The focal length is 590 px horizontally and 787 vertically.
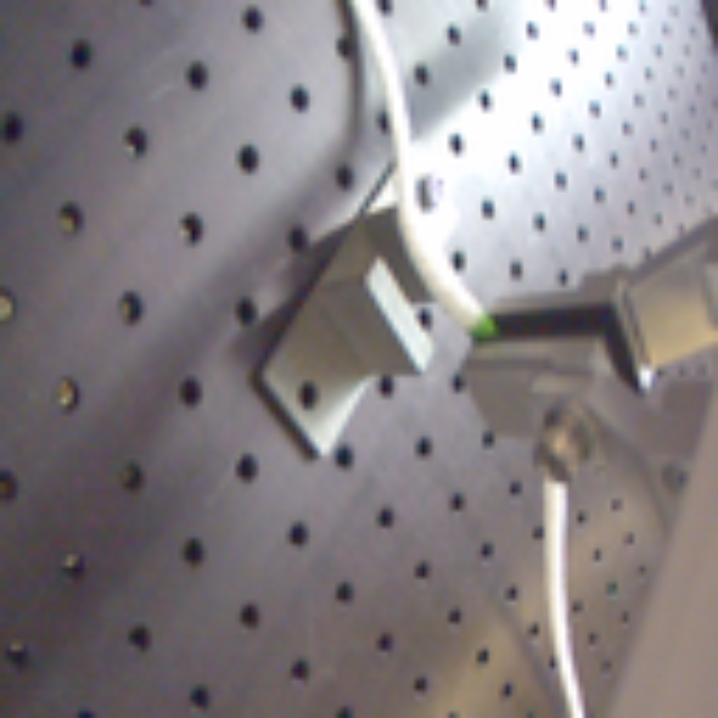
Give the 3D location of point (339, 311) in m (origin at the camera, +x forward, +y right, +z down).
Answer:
(0.178, -0.008, -0.012)

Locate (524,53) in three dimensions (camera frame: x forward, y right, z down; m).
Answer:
(0.248, 0.073, -0.106)

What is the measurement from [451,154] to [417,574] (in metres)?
0.123

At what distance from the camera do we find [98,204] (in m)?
0.145

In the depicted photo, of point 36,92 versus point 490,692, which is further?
point 490,692

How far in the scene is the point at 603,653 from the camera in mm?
293

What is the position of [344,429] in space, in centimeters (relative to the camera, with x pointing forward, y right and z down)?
(19.2, -0.6, 1.6)

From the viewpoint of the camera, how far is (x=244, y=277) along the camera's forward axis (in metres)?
0.171

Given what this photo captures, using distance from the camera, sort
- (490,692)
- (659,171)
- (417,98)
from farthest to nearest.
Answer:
(659,171), (490,692), (417,98)

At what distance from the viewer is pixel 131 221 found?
0.150m

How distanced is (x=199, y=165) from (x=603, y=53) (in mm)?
236

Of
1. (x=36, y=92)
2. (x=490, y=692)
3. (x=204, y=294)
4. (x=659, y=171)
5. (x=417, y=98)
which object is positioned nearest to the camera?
(x=36, y=92)

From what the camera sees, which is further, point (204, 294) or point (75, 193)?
point (204, 294)

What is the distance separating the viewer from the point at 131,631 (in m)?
0.155

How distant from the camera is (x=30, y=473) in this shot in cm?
13.5

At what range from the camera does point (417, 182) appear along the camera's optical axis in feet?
0.673

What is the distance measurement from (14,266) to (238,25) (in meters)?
0.086

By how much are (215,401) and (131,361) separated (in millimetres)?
26

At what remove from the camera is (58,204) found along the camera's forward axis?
138 mm

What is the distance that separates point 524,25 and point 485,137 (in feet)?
0.184

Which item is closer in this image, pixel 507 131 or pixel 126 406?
pixel 126 406

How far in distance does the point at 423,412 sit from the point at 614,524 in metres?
0.150

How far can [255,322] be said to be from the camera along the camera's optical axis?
0.570ft
